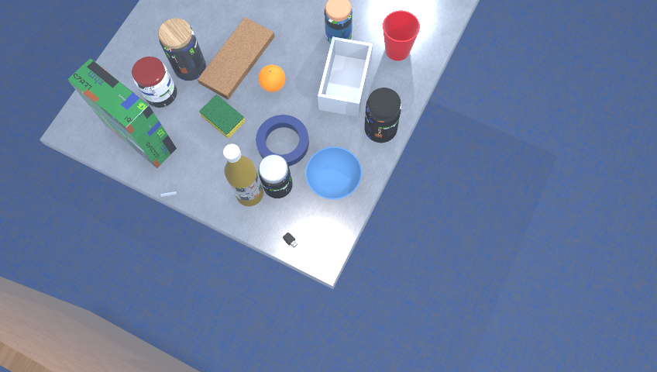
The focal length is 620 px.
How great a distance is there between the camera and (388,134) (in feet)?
4.384

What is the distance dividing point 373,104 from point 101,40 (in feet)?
5.030

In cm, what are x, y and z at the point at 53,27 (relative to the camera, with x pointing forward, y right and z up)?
(241.8, -106.9, 61.5)

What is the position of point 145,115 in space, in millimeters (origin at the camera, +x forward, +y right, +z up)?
(1199, -353, 137)

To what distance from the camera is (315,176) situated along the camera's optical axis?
1.348 m

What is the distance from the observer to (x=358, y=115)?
4.578 ft

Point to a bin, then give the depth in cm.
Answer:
[345, 77], 143.3 cm

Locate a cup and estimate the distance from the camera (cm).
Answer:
(400,31), 143.6 cm

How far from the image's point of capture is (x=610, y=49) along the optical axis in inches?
91.58

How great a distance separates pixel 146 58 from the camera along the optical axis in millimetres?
1339

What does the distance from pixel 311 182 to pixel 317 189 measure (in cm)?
2.0

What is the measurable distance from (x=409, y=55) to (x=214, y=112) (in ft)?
1.536

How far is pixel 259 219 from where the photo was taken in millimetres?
1325

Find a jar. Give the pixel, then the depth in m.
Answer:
(382, 115), 1.258 m

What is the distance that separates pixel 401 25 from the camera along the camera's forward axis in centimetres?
141.9

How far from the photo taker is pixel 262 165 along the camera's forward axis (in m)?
1.253

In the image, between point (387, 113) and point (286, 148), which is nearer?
point (387, 113)

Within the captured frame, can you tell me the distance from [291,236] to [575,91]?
1.452m

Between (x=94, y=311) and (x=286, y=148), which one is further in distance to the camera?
(x=94, y=311)
